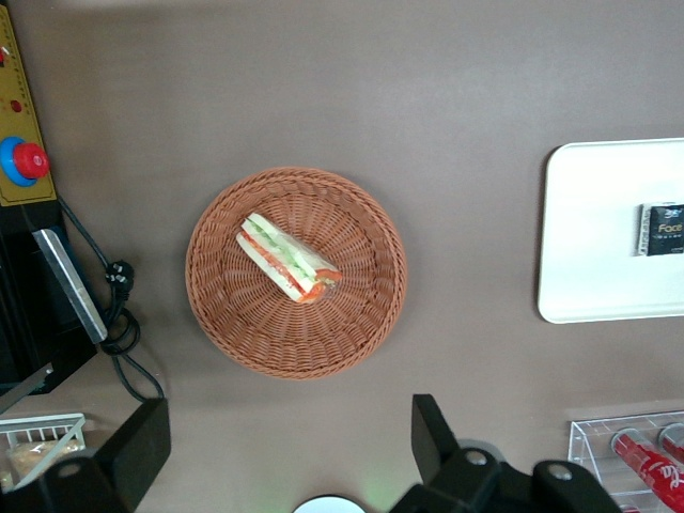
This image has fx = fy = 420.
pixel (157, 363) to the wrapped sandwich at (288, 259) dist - 0.295 m
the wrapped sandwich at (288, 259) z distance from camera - 0.511 m
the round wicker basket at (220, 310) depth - 0.587 m
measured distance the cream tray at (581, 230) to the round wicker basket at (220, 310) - 0.535 m
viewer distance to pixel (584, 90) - 0.561 m
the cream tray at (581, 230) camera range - 0.602 m
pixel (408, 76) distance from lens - 0.551 m
